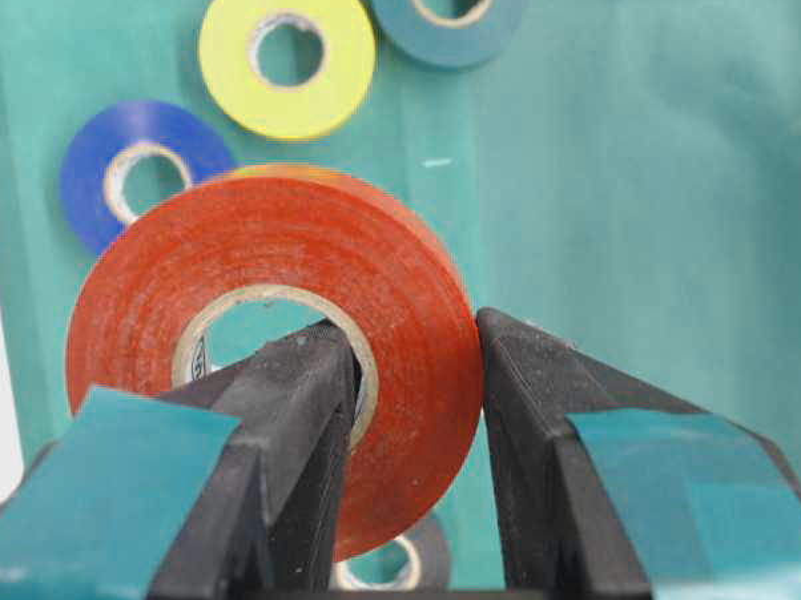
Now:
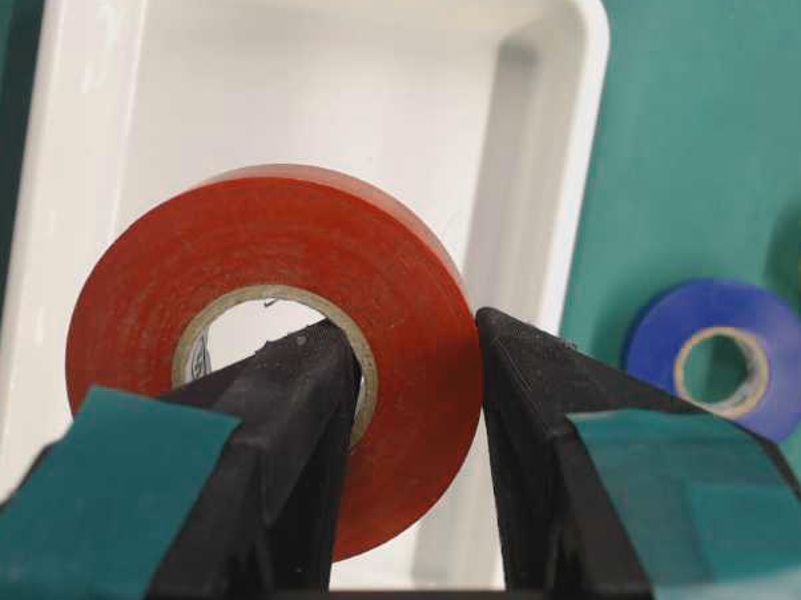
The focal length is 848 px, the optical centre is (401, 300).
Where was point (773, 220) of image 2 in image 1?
[172, 38]
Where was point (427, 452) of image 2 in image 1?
moved
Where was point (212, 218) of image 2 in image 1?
moved
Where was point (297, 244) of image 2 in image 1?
moved
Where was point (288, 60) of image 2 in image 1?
out of view
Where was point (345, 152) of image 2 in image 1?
out of view
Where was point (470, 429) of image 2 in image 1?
on the gripper
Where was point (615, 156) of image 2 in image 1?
[10, 20]
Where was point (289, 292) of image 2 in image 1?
moved
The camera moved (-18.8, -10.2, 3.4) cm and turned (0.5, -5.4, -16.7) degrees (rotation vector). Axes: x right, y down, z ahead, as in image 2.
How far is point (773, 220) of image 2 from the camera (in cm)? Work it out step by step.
Match in image 1: (172, 38)
Lens distortion: small
With the camera's turn undone = (172, 38) rotated by (-0.5, 5.4, 16.7) degrees = (337, 8)
Disparity in x = 337 − 773 = -436 px
Pixels from centre = 337 − 401 = -64 px
Depth = (focal length × move right − pixels from centre × move ahead) / disparity = (848 × (-18.8) − (-64) × 3.4) / (-436) = (-15942.4 − (-217.6)) / (-436) = -15724.8 / (-436) = 36.1 cm
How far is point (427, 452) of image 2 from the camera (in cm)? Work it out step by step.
Match in image 1: it moved, so can't triangulate
Depth ≈ 15.2 cm
